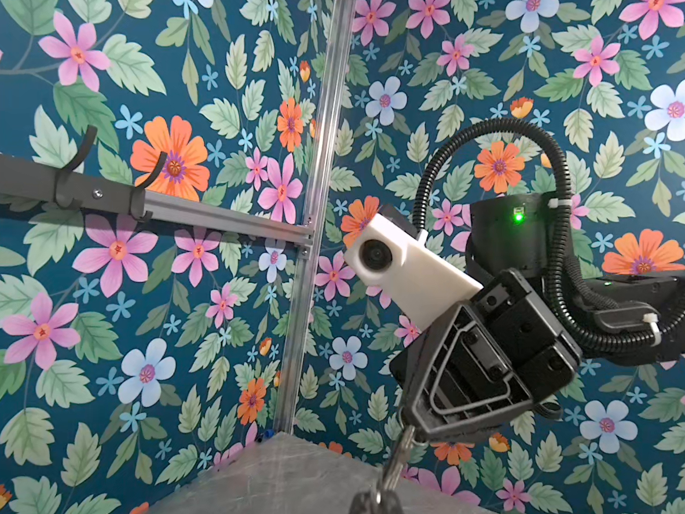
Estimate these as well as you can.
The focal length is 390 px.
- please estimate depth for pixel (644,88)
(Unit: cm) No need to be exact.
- ~63 cm
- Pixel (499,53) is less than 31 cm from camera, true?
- No
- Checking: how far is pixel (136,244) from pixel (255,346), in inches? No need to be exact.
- ~12 in
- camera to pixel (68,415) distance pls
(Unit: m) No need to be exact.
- ~0.46 m
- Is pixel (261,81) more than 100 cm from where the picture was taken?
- No
